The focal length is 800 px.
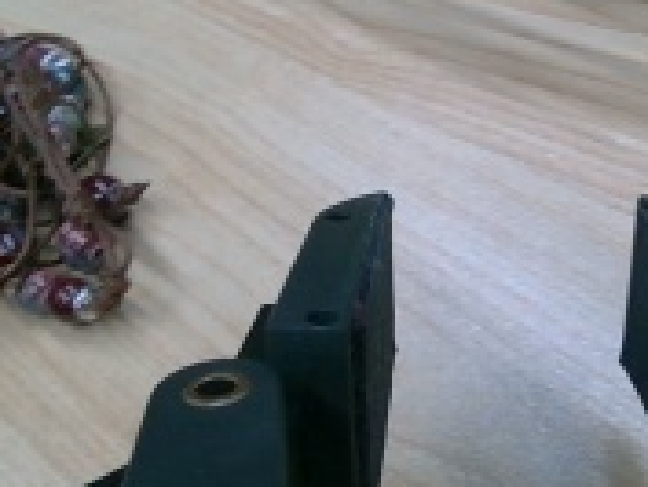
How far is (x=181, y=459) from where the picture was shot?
63 millimetres

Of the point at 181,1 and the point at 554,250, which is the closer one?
the point at 554,250

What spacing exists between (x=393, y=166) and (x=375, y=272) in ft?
0.235

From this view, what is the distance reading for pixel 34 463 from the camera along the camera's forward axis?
135mm

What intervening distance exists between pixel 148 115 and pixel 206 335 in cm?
6.1

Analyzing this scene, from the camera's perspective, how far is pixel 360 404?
77 millimetres

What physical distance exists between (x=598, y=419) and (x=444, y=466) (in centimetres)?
2.4

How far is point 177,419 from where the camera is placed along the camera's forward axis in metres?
0.067

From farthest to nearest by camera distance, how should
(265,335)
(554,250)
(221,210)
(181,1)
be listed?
(181,1)
(221,210)
(554,250)
(265,335)

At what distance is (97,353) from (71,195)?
0.029 m

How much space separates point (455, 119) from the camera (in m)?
0.160

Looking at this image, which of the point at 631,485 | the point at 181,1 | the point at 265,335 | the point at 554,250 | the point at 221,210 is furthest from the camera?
the point at 181,1

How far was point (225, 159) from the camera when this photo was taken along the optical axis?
0.549ft

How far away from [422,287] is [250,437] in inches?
3.02

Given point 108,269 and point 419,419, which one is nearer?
point 419,419

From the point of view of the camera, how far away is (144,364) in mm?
141

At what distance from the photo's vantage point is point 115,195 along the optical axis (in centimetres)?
15.8

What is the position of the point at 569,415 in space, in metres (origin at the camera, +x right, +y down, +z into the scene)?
(0.037, 0.026, 0.117)

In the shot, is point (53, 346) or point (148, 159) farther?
point (148, 159)

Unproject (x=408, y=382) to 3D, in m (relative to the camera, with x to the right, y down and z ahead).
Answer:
(0.014, 0.022, 0.127)

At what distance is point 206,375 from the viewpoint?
0.239 ft

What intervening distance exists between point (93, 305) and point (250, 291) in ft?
0.088

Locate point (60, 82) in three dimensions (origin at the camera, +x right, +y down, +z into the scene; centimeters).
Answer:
(-5.4, -3.4, 17.6)
